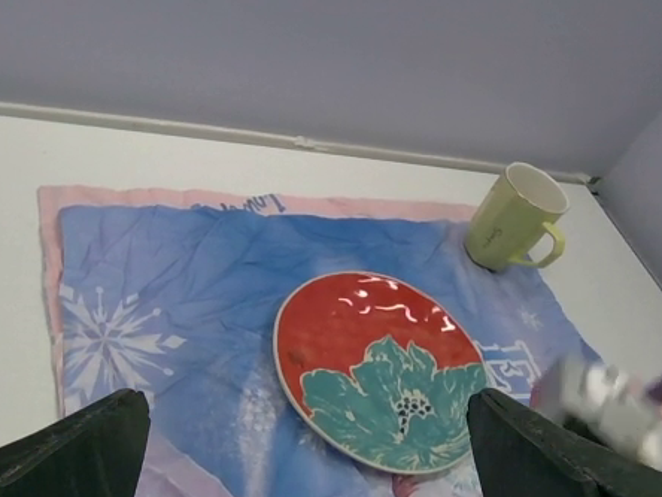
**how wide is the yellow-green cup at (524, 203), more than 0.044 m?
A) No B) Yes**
B) Yes

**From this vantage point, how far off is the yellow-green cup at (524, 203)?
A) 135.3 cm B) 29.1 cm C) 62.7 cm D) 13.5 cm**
C) 62.7 cm

